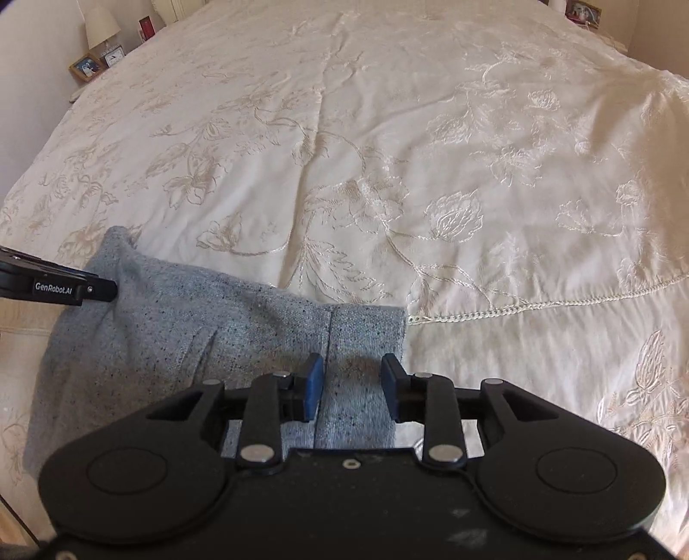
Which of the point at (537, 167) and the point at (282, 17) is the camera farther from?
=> The point at (282, 17)
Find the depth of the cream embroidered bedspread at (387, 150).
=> 30.8 centimeters
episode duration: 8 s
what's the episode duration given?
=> The episode duration is 8 s.
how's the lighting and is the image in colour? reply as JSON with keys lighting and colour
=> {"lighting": "bright indoor light", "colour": true}
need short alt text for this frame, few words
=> Robot gripper handling grey fabric on a bed
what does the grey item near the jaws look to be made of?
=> Speckled knitted fabric, maybe wool
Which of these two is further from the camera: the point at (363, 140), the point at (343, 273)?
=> The point at (363, 140)
